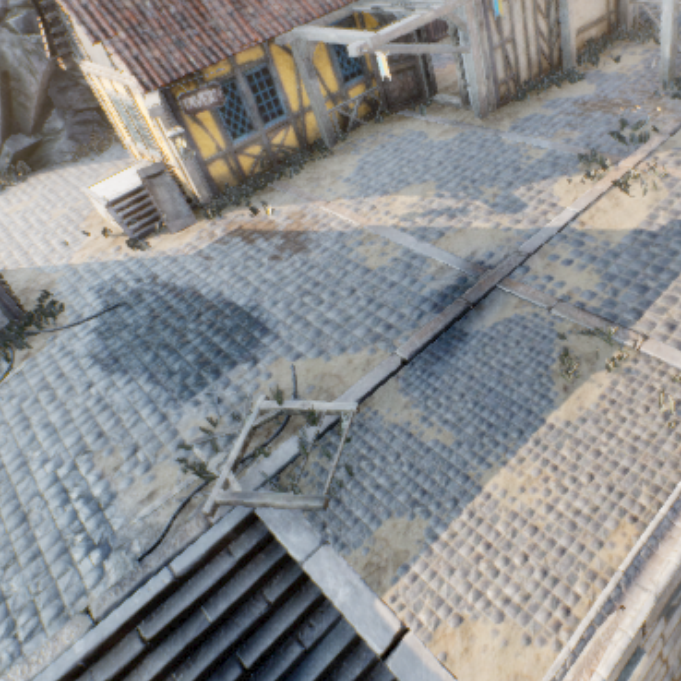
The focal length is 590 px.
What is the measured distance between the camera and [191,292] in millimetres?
11650

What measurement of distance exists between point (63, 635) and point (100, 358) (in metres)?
4.81

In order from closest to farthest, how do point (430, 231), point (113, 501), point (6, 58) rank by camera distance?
point (113, 501) → point (430, 231) → point (6, 58)

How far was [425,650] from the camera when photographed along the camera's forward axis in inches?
228

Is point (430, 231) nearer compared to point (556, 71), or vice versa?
point (430, 231)

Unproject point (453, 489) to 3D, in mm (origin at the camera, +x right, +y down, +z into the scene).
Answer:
(1342, 1702, 6892)

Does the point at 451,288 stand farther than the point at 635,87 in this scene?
No

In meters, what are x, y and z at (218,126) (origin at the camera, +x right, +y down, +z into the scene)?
(-2.61, -4.79, 13.29)

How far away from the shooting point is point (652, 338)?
7.37 meters

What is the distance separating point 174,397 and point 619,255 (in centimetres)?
723

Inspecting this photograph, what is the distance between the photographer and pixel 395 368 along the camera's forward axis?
8.45m

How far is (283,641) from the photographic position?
7302mm

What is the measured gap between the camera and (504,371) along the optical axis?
786cm

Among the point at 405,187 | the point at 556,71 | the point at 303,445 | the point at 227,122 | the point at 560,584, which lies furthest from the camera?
the point at 556,71

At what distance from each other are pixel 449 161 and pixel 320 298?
476cm

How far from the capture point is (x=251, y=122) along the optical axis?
13682 mm

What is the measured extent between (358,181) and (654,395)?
8.26m

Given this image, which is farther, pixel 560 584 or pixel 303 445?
pixel 303 445

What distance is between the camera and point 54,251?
1465 centimetres

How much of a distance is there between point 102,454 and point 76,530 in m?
1.16

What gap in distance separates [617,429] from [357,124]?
443 inches

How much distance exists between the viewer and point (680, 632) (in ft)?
21.5

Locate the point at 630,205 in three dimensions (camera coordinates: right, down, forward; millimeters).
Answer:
(5091, -2365, 9518)
